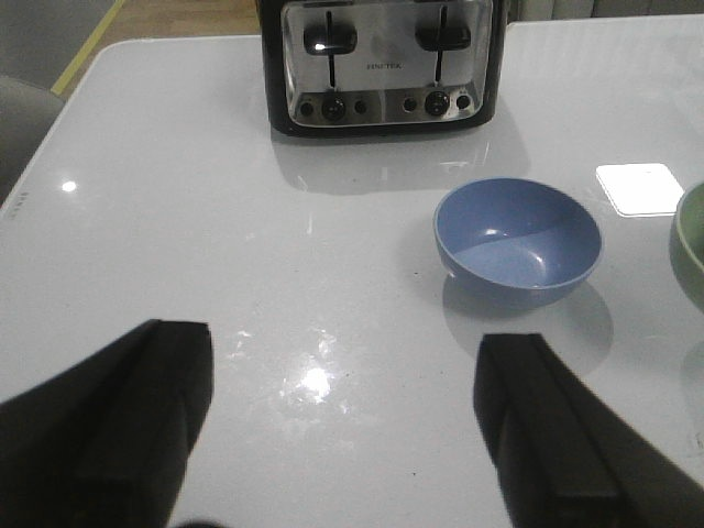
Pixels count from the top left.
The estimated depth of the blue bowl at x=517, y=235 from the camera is 0.502 m.
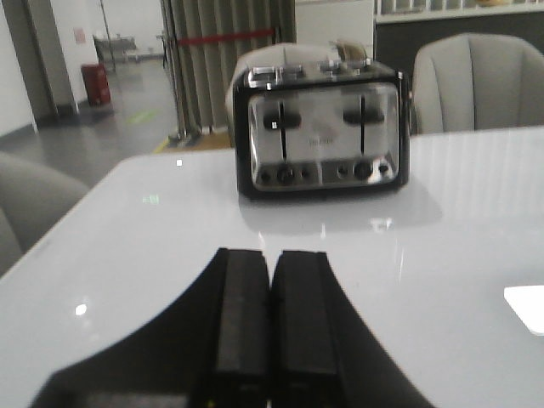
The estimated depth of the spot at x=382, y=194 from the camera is 0.653 m.
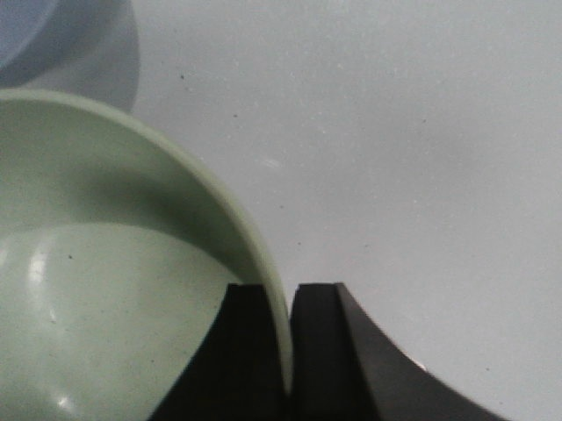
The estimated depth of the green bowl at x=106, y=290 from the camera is 0.158 m.
